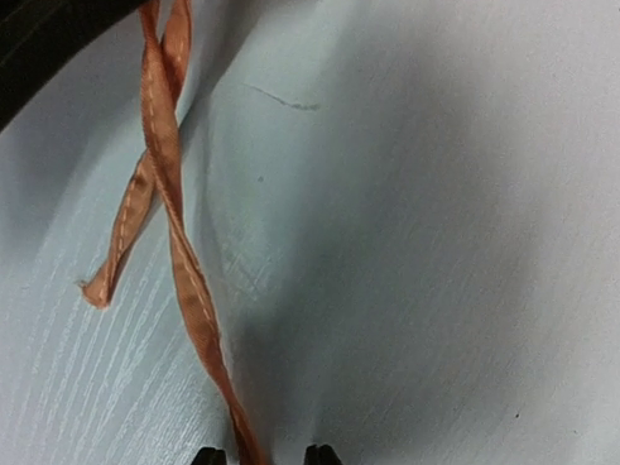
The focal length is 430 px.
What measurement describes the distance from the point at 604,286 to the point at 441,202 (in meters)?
0.05

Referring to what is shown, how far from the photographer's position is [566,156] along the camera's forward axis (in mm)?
94

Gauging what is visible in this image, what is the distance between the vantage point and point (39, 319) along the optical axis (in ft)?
0.33

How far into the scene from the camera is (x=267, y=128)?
98mm

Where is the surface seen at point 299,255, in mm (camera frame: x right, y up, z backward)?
(-2, -5, -96)

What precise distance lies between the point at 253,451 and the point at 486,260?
0.231 ft

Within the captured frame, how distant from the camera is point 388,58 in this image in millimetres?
97

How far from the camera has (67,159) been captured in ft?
0.33

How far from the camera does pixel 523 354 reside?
9.3 centimetres

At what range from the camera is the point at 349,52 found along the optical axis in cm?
9.8

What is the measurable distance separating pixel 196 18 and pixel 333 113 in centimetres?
4.4

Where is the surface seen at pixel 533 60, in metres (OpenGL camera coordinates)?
(0.058, 0.044, -0.095)

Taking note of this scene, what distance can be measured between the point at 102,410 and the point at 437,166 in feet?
0.34

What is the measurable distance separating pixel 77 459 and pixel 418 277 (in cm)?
10.3

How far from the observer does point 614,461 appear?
0.09 metres

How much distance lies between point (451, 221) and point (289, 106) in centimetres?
4.5

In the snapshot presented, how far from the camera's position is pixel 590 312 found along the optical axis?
0.09 metres

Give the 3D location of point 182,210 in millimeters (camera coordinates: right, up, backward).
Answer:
(-29, 5, -97)
